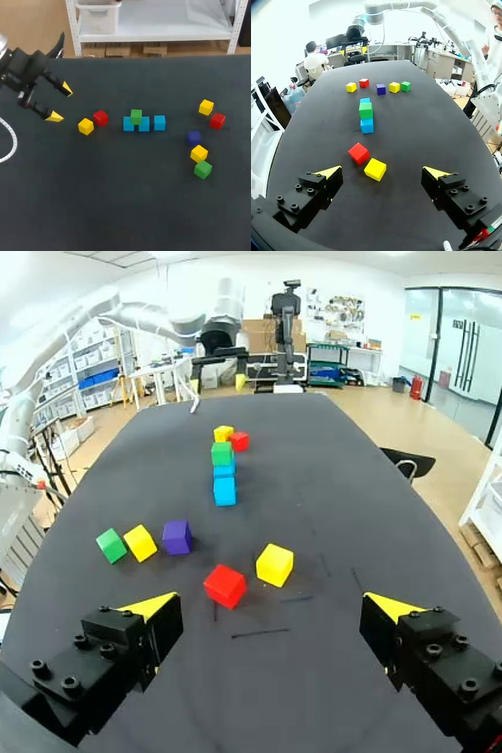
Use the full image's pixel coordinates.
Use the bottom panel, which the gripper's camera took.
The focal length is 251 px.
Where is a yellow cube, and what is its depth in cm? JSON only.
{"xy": [274, 566], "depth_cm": 25.3}
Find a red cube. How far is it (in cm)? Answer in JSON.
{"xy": [224, 585], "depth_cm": 23.4}
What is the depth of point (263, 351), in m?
3.360
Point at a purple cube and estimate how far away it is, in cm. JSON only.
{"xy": [176, 536], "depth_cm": 28.0}
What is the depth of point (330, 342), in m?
3.757
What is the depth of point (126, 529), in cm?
32.6
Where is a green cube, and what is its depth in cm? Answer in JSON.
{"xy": [109, 546], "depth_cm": 26.6}
